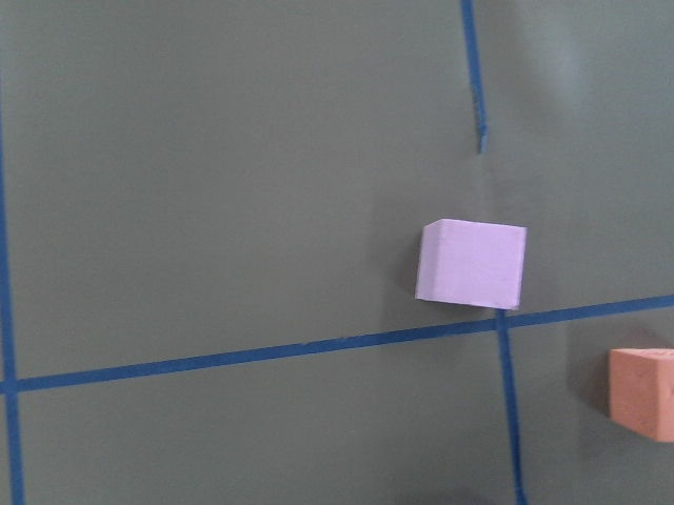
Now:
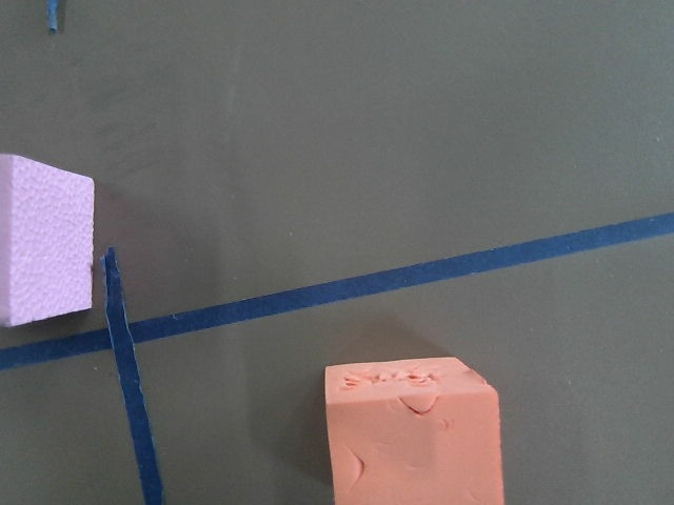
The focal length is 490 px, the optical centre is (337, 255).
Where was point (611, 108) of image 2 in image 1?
out of view
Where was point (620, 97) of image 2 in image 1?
out of view
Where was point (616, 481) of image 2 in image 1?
out of view
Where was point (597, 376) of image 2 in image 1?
out of view
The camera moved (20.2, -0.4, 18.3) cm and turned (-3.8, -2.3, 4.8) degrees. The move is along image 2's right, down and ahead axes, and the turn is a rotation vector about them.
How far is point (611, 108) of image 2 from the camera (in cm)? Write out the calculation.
In image 1: out of view, so can't triangulate
Depth ≈ 23.3 cm
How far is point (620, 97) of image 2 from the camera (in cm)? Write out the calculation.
In image 1: out of view, so can't triangulate
Depth ≈ 23.3 cm
